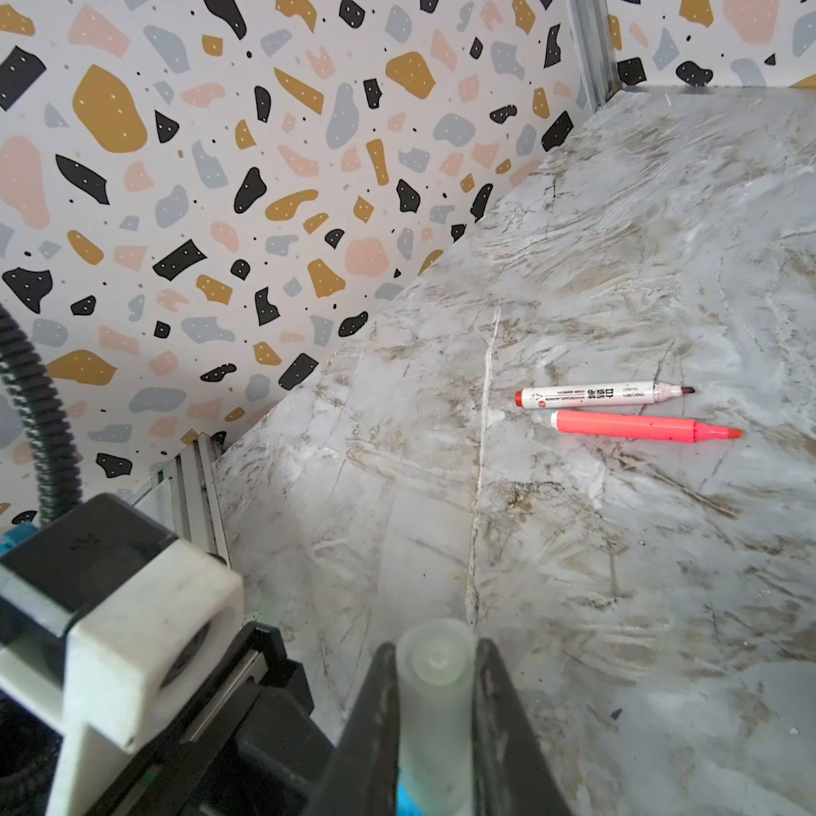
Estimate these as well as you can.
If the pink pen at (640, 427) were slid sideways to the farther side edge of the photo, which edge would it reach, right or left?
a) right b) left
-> b)
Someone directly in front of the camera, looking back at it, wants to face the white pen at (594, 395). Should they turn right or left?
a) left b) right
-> a)
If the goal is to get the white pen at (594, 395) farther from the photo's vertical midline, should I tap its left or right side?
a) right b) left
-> b)
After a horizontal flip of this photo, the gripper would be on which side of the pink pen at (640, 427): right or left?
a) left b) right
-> b)
